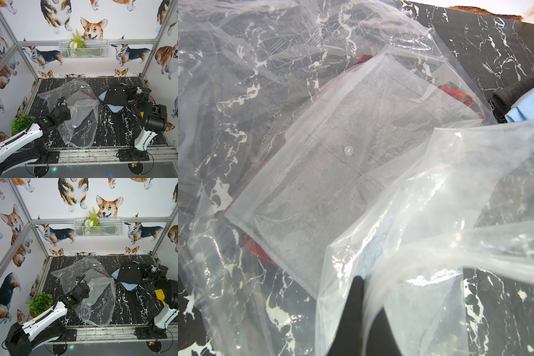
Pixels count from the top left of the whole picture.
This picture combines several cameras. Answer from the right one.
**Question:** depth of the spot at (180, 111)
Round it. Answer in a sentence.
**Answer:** I'd estimate 11 inches.

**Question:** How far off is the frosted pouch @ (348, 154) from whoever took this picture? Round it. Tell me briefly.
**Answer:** Roughly 10 inches from the viewpoint.

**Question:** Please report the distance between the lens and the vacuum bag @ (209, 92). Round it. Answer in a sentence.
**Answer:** I'd say 11 inches.

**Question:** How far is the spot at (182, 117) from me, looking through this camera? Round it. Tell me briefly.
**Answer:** 10 inches, roughly.

